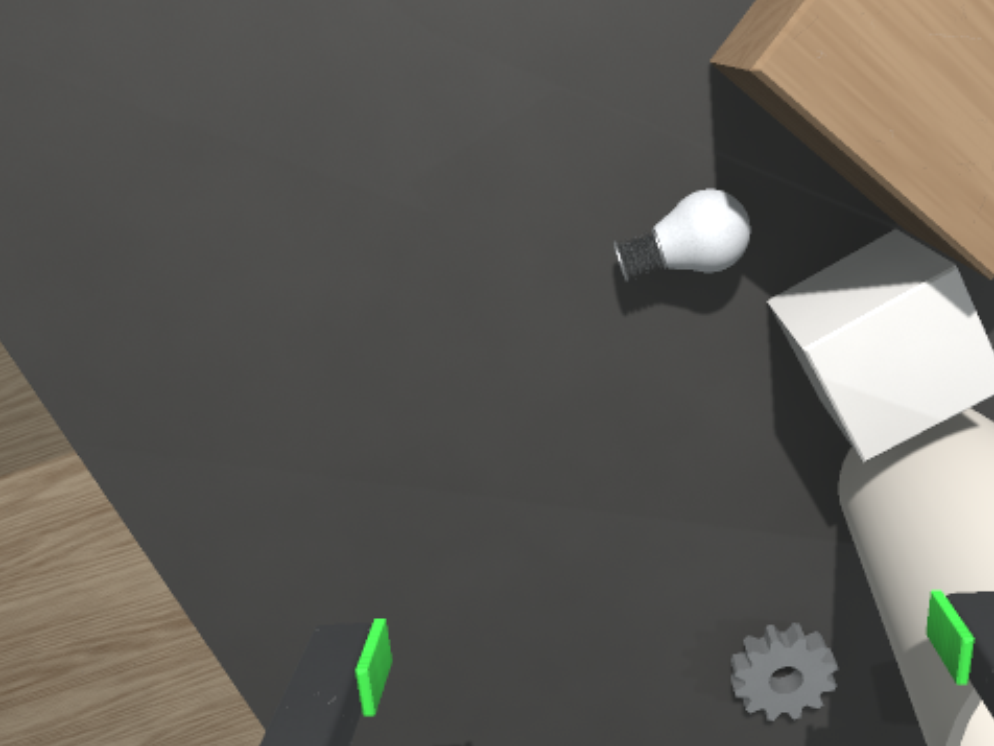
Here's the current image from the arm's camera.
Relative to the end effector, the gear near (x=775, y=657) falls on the right.
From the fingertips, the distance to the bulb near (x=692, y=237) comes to 10.3 cm.
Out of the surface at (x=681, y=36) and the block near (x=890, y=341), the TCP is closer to the block near (x=890, y=341).
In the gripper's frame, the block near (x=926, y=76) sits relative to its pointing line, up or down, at 9.6 cm up.
